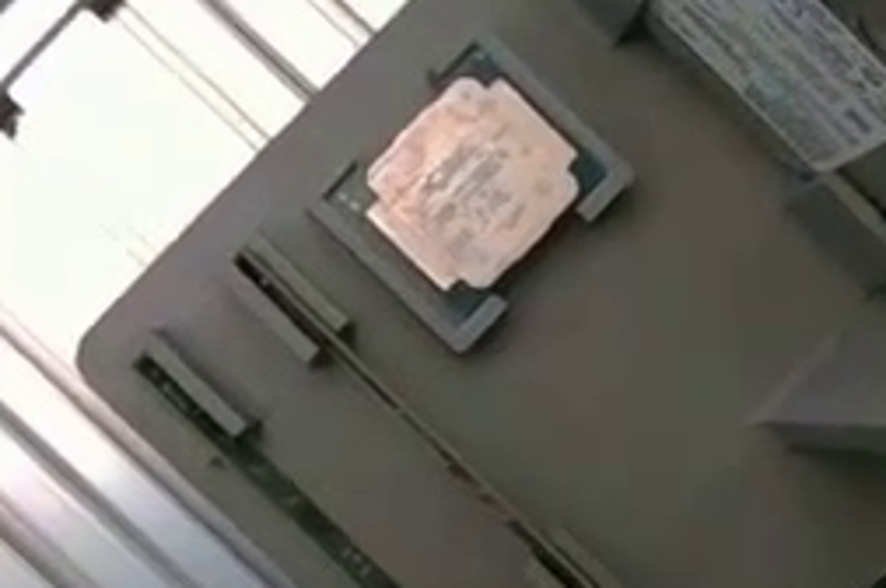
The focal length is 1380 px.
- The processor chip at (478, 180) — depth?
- Roughly 13.8 in from the viewpoint.
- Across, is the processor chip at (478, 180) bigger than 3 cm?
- Yes.
